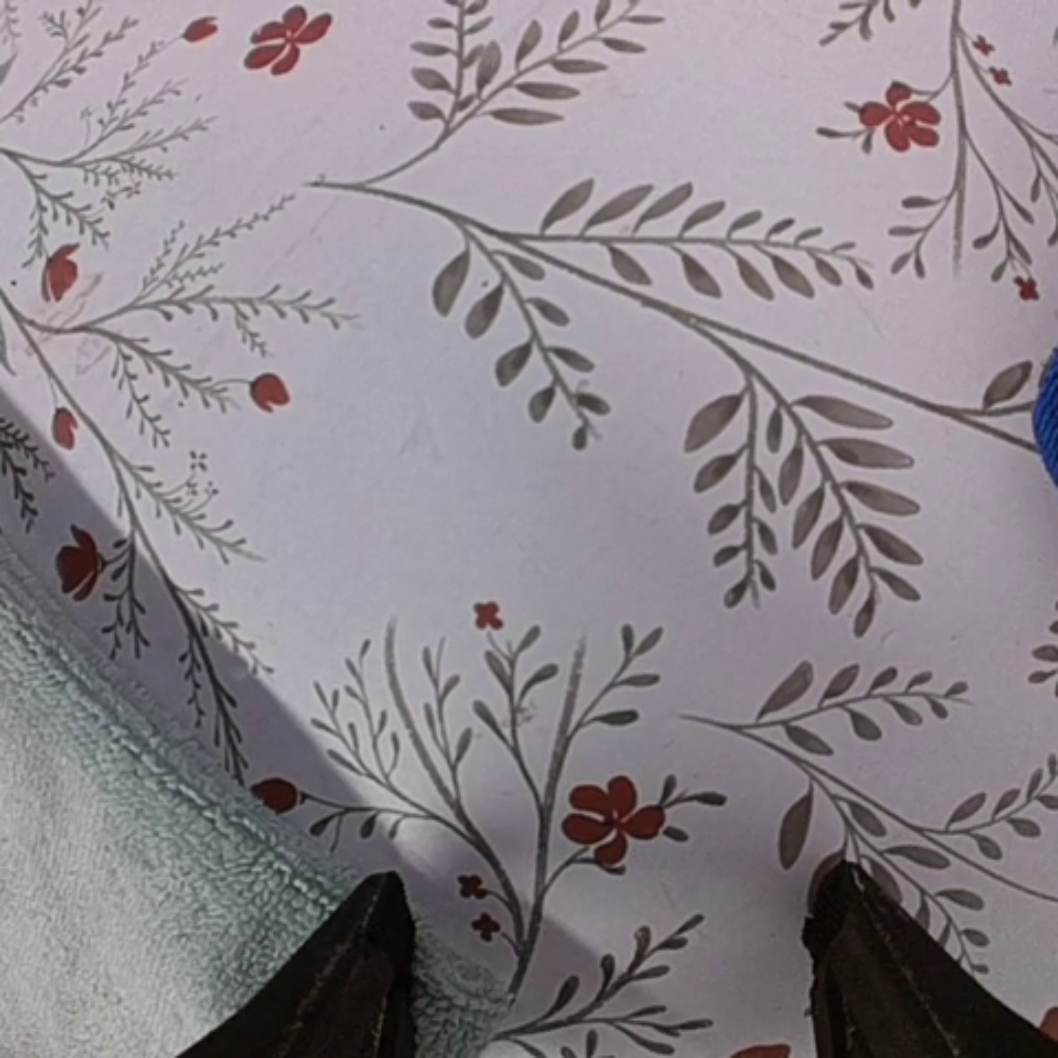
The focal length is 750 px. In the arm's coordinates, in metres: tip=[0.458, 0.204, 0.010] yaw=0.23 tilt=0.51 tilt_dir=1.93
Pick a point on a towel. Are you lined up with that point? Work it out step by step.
Towel: at (98, 898)
Spot straight below the gripper: (614, 897)
Gap right in the image ~ -0.085 m
Gap up in the image ~ -0.008 m
Image right, in the arm's axes = (cos(yaw), sin(yaw)) = (cos(0.23), sin(0.23)) = (0.974, 0.228)
Image up, in the arm's axes = (-sin(yaw), cos(yaw)) = (-0.228, 0.974)
Move = gap right * image right + gap up * image up = -0.085 * (0.974, 0.228) + (-0.008) * (-0.228, 0.974) = (-0.081, -0.027) m
Goal = tip + move = (0.458, 0.204) + (-0.081, -0.027) = (0.377, 0.177) m
Distance to move = sqrt((-0.081)**2 + (-0.027)**2) = 0.085 m
Lined up (within 0.02 m)? 0.085 >= 0.02, so no
